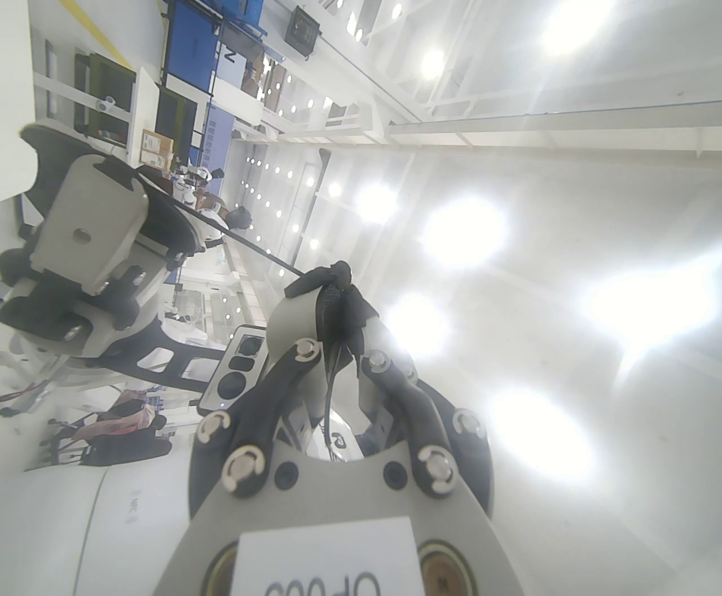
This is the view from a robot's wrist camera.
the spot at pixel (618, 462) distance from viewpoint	304 centimetres
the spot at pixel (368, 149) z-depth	569 centimetres
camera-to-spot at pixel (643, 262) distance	306 centimetres
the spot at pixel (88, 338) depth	12 centimetres
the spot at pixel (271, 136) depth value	672 centimetres
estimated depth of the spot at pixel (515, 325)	373 centimetres
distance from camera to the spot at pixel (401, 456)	7 centimetres
